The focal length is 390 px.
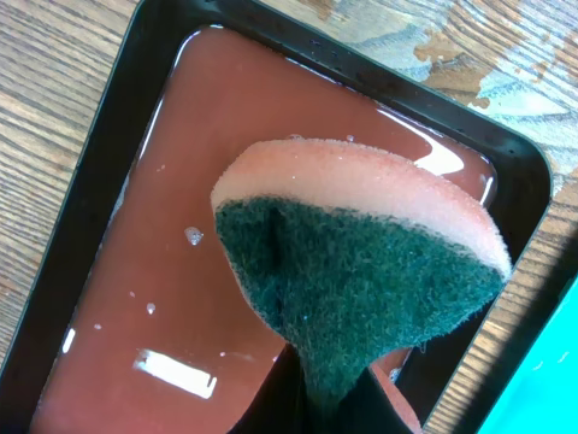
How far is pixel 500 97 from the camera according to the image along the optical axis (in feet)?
0.639

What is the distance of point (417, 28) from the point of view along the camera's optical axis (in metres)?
0.192

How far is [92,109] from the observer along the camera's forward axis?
0.684 feet

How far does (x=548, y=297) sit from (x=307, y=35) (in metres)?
0.190

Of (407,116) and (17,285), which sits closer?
(407,116)

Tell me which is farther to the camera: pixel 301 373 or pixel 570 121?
pixel 570 121

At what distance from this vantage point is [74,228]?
0.184 meters

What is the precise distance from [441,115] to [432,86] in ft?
0.104

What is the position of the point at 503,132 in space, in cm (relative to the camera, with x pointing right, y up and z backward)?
(9.1, 3.6, -15.8)

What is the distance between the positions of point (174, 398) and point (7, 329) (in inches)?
3.93

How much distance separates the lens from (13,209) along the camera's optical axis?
21.9cm

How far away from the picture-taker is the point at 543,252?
0.205 m

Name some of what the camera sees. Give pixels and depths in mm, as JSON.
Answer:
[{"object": "sponge", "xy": [367, 283], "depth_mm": 62}]

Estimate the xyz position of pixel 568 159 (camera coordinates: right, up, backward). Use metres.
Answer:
(0.151, 0.031, -0.197)

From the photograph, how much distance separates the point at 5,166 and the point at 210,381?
0.158 metres

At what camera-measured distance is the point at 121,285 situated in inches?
8.50

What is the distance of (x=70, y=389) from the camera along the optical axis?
226 millimetres

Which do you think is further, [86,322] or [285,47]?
[86,322]
